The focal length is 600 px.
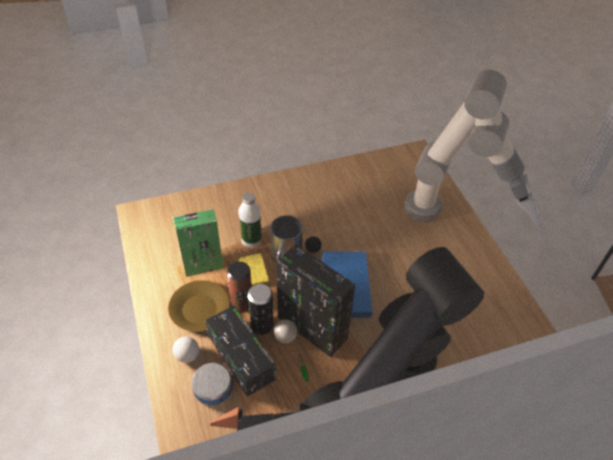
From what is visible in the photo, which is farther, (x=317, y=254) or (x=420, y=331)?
(x=317, y=254)

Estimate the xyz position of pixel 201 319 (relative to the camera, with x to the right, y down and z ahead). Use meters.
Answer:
(-0.244, 0.209, 1.406)

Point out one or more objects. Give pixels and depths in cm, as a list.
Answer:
- mug (284, 231): 153.2 cm
- can (261, 309): 130.2 cm
- box (314, 299): 124.1 cm
- ball (285, 331): 133.9 cm

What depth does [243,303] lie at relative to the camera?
1.397 m

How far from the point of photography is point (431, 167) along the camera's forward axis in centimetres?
148.2

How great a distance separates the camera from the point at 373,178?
1.730 m

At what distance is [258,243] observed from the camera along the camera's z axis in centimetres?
155.4

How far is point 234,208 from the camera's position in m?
1.643

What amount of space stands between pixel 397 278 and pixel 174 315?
1.792ft

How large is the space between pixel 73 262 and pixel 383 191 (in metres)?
1.296

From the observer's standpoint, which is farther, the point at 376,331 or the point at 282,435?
the point at 376,331

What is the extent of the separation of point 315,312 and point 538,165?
1850mm

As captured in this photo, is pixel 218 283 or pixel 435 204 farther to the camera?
pixel 435 204

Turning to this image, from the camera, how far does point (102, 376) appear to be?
2.015 metres

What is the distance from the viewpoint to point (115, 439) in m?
1.878

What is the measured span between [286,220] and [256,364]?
1.281 feet

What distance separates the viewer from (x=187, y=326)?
138.2cm

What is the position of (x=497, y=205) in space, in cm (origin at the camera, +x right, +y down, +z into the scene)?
(81.2, -10.4, 256.6)
